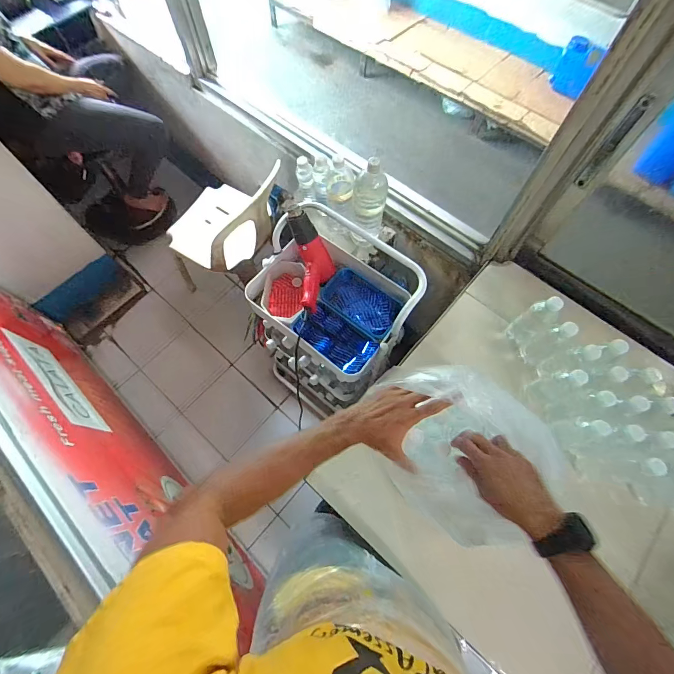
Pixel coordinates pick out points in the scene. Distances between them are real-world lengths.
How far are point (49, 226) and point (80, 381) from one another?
64.8cm

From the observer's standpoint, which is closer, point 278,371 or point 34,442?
point 34,442

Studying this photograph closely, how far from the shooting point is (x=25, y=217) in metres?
1.311

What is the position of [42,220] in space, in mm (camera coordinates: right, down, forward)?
(-1133, -447, 1360)

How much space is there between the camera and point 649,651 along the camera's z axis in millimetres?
369

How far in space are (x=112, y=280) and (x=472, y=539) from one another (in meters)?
1.830

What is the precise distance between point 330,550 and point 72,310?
1607mm

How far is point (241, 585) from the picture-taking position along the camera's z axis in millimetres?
1064

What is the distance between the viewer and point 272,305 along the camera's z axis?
1.038 m

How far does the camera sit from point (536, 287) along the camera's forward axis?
0.832 meters

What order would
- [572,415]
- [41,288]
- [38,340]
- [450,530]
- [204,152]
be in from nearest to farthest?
1. [450,530]
2. [572,415]
3. [38,340]
4. [41,288]
5. [204,152]

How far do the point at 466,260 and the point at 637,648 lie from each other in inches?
34.27

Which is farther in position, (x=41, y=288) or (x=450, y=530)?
(x=41, y=288)

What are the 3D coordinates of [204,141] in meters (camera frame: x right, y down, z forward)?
(-0.609, -0.898, 1.625)

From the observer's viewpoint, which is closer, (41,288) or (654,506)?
(654,506)

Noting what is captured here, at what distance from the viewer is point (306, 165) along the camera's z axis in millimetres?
1002

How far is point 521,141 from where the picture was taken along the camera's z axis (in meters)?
2.211

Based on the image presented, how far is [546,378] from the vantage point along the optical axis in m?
0.731

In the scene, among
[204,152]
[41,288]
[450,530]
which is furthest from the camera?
[204,152]

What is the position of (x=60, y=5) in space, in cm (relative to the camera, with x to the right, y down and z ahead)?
(-120.3, -144.3, 153.7)

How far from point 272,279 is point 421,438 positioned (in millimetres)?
635

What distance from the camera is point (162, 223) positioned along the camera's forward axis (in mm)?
1993

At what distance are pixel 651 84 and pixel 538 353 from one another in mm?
490
